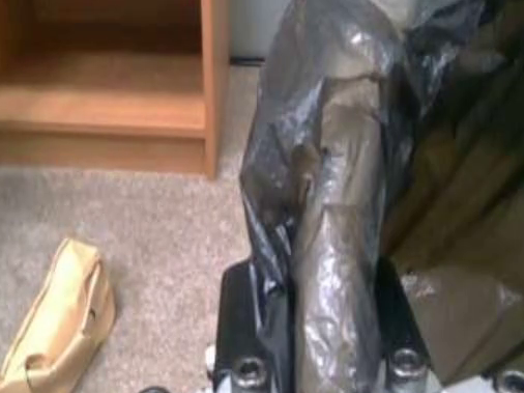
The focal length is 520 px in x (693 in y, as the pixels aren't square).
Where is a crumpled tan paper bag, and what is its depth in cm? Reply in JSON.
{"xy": [44, 340], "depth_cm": 52.1}
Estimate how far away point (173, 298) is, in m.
0.629
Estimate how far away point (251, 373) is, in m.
0.104
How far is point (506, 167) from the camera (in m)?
0.189
